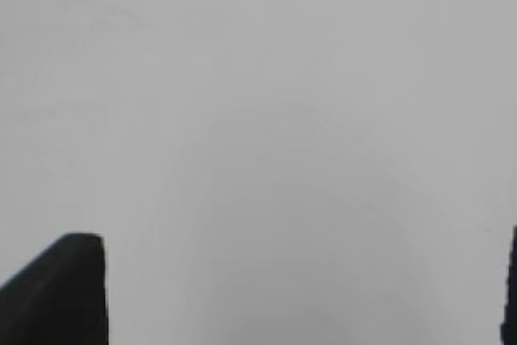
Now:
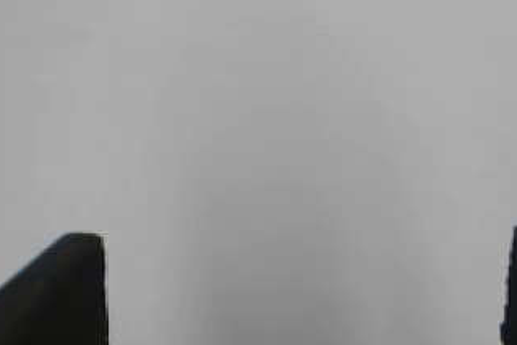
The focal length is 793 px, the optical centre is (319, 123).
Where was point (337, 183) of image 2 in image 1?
[345, 237]
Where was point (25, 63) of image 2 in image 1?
[44, 126]
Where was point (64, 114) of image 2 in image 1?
[80, 172]
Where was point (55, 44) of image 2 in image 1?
[73, 107]
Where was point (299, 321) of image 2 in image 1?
out of view
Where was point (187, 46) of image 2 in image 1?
[199, 108]
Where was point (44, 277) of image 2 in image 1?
on the gripper
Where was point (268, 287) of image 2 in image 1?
[278, 338]
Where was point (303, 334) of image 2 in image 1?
out of view
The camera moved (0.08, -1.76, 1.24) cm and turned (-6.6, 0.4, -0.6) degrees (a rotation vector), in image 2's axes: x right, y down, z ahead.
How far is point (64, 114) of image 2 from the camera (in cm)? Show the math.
Same point in image 1: (80, 172)
Lens distortion: small
Corrected for the turn = (80, 172) rotated by (6.6, -0.4, 0.6) degrees = (74, 78)
Disparity in y = 78 - 114 = -36 px
Pixels from centre = 78 - 123 = -45 px
Depth = (focal length × move down - pixels from centre × move ahead) / disparity = (793 × (-1.76) - (-45) × 1.24) / (-36) = (-1395.68 - (-55.8)) / (-36) = -1339.88 / (-36) = 37.2 cm
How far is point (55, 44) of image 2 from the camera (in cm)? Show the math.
Same point in image 1: (73, 107)
Lens distortion: small
Corrected for the turn = (73, 107) rotated by (6.6, -0.4, 0.6) degrees = (65, 12)
Disparity in y = 12 - 44 = -32 px
Pixels from centre = 12 - 123 = -111 px
Depth = (focal length × move down - pixels from centre × move ahead) / disparity = (793 × (-1.76) - (-111) × 1.24) / (-32) = (-1395.68 - (-137.64)) / (-32) = -1258.04 / (-32) = 39.3 cm
